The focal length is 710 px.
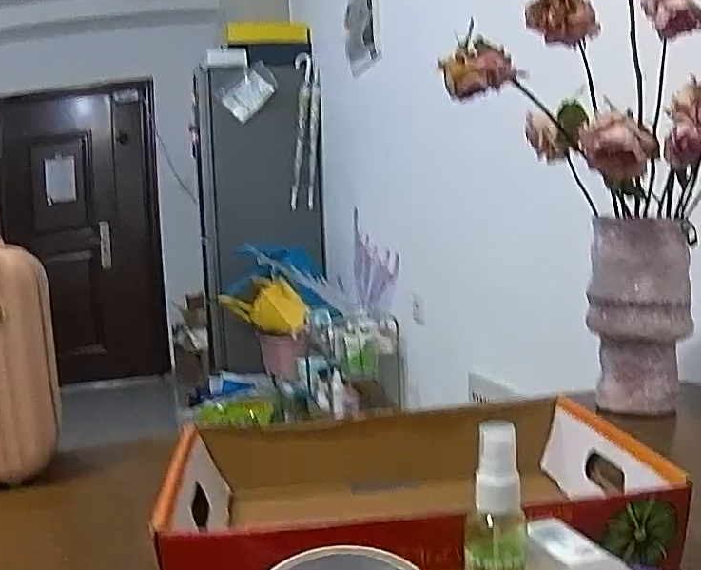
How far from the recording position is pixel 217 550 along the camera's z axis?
357mm

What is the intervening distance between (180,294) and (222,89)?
2.022m

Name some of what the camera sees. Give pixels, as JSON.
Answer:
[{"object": "open red cardboard box", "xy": [428, 545]}]

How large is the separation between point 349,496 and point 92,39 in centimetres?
474.6

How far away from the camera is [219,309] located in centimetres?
326.2

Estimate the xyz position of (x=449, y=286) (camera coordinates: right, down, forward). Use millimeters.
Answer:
(271, 2, 1953)

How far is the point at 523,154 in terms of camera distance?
149.9 cm

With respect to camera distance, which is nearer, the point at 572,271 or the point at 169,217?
the point at 572,271

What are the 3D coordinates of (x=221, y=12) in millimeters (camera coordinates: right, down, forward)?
(-845, -1859, 4496)

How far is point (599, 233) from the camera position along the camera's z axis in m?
0.818

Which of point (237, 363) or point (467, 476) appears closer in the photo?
point (467, 476)

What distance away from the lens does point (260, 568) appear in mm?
361

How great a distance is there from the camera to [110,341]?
4.740m

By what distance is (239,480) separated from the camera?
57.6 centimetres

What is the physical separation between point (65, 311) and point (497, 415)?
14.902 ft

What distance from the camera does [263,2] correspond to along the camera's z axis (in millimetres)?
3762

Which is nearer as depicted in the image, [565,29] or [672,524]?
[672,524]

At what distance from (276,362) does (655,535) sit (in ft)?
8.745
